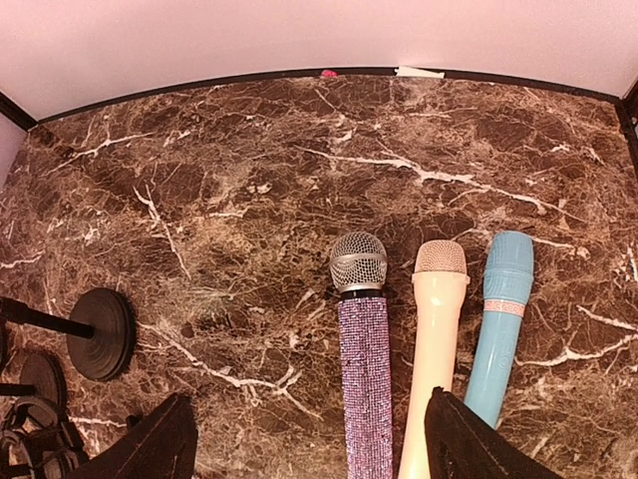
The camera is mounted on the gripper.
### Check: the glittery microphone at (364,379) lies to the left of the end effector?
No

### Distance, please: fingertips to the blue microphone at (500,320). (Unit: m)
The gap is 0.211 m.

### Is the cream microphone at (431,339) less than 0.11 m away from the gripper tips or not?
No

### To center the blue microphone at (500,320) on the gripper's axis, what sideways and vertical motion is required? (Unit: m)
The alignment correction needed for the blue microphone at (500,320) in the end effector's frame is 0.152 m right and 0.074 m down.

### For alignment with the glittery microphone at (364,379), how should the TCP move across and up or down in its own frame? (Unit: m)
The gripper should go 0.041 m right and 0.114 m down.

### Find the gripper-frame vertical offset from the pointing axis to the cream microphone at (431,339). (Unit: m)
The up/down move of the end effector in its own frame that lines it up with the cream microphone at (431,339) is 0.092 m down.

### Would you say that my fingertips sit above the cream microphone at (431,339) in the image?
No.

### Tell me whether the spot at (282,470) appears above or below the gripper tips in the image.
In the image, the spot at (282,470) is below the gripper tips.

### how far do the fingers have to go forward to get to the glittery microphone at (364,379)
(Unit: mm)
113 mm more.

